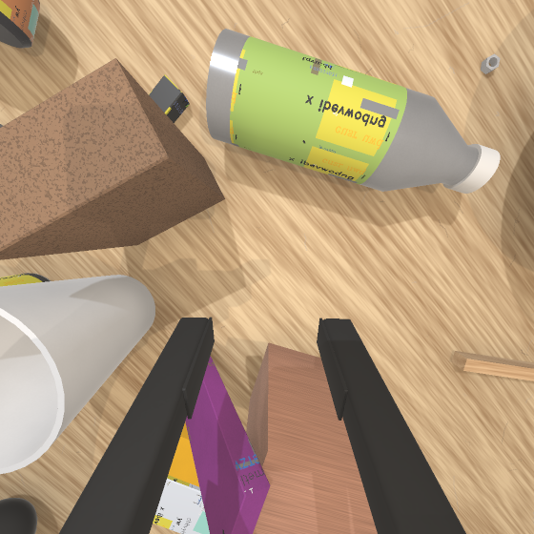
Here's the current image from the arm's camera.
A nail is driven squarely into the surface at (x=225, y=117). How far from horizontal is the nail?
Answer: 40°.
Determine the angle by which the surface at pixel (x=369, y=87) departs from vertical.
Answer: 65°.
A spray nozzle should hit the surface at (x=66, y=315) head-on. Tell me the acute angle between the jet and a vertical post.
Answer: 83°.
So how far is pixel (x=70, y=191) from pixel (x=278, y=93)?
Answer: 115 millimeters.
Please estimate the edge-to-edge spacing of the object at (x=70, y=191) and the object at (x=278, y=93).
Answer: 14 millimeters.
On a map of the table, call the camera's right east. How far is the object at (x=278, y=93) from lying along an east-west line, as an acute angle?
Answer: 16°.
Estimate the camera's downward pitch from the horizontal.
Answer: 81°.
